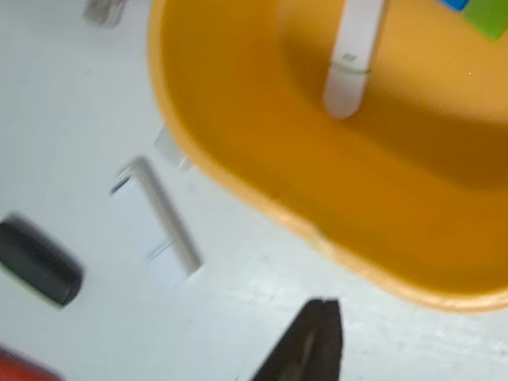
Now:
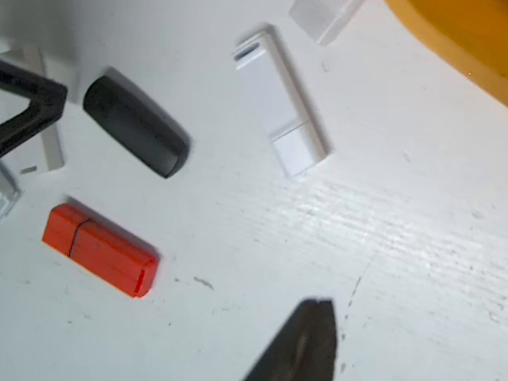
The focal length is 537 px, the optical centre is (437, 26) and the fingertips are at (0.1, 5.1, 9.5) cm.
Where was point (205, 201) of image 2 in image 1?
[100, 324]
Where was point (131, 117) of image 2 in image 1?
[28, 255]
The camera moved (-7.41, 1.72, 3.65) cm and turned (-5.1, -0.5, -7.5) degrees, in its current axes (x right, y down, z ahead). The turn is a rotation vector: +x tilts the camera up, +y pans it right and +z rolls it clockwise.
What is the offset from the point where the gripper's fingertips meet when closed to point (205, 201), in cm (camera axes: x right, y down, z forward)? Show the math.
Same point in image 1: (100, 324)
Lens distortion: small
Corrected for the turn = (100, 324) rotated by (5.1, 0.5, 7.5) degrees = (88, 220)
Disparity in x = 88 − 205 = -117 px
Pixels from centre = 88 − 437 = -349 px
Depth = (focal length × move right − pixels from centre × move ahead) / disparity = (537 × (-7.41) − (-349) × 3.65) / (-117) = (-3979.17 − (-1273.85)) / (-117) = -2705.32 / (-117) = 23.1 cm
Right of the camera ≈ -10.0 cm
Down from the camera ≈ 7.1 cm
From the fingertips = (right, down, depth) − fingertips = (-10.0, 7.1, 23.1) − (0.1, 5.1, 9.5) = (-10.1, 2.0, 13.6) cm
Between the fingers? no
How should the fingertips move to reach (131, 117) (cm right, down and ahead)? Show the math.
Same point in image 1: (28, 255)
Lens distortion: small
Corrected for the turn = (28, 255) rotated by (5.1, 0.5, 7.5) degrees = (24, 147)
Disparity in x = 24 − 131 = -107 px
Pixels from centre = 24 − 437 = -413 px
Depth = (focal length × move right − pixels from centre × move ahead) / disparity = (537 × (-7.41) − (-413) × 3.65) / (-107) = (-3979.17 − (-1507.45)) / (-107) = -2471.72 / (-107) = 23.1 cm
Right of the camera ≈ -13.2 cm
Down from the camera ≈ 3.7 cm
From the fingertips = (right, down, depth) − fingertips = (-13.2, 3.7, 23.1) − (0.1, 5.1, 9.5) = (-13.3, -1.4, 13.6) cm
Between the fingers? no
